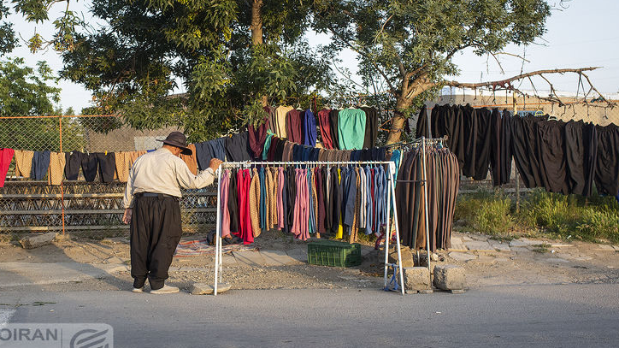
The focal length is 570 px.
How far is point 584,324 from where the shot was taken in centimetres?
572

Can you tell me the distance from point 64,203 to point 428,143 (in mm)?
8443

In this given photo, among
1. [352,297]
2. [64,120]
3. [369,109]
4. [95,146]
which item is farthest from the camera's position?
[95,146]

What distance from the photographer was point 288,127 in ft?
35.2

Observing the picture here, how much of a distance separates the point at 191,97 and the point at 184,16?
148 centimetres

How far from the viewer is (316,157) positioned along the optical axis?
381 inches

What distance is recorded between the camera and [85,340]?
5275mm

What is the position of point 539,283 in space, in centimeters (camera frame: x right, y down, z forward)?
(327, 155, 811)

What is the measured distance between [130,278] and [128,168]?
140 inches

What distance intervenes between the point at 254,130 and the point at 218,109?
981 mm

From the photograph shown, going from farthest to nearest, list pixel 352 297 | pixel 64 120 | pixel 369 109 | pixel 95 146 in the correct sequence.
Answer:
pixel 95 146
pixel 64 120
pixel 369 109
pixel 352 297

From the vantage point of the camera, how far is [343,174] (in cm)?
800

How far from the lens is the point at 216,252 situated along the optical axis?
7.64m

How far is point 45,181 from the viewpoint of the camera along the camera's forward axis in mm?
12209

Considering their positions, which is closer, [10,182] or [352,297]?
[352,297]

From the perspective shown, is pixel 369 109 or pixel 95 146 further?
pixel 95 146

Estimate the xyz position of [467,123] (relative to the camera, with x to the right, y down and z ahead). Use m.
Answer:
(2.73, -0.87, 9.91)

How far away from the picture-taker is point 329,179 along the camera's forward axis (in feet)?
26.3

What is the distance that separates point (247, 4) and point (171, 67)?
81.5 inches

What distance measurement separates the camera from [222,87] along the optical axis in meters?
10.7

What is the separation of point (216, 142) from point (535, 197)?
22.8ft

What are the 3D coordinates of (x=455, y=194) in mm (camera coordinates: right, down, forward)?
(2046, 288, 8031)

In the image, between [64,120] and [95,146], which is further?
[95,146]
